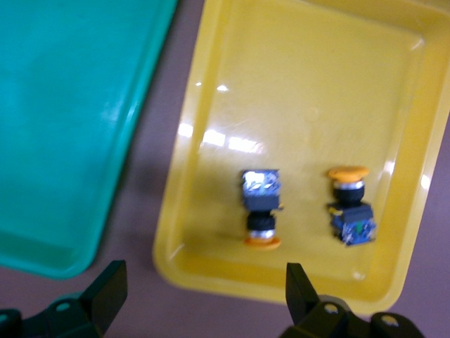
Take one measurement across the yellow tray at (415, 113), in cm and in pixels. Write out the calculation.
Actual size ≈ 26.5 cm
Edges: (181, 119), (433, 172)
Size in the image = √((433 − 181)² + (172 − 119)²) = 258 px
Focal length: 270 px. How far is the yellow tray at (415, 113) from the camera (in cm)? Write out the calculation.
Distance = focal length × actual size ÷ size in the image = 270 × 26.5 ÷ 258 = 27.7 cm
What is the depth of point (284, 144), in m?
0.29
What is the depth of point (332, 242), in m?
0.31
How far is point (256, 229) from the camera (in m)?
0.27
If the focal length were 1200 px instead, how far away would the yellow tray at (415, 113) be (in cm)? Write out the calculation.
Distance = focal length × actual size ÷ size in the image = 1200 × 26.5 ÷ 258 = 123.3 cm
